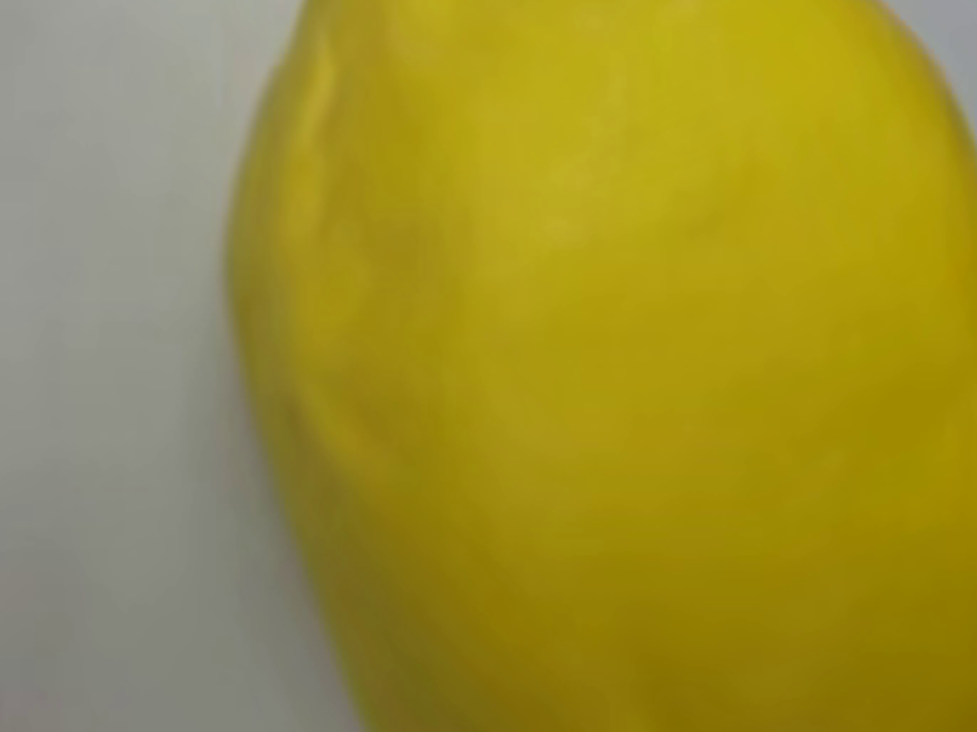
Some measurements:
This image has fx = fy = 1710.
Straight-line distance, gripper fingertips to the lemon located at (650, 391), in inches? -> 0.8
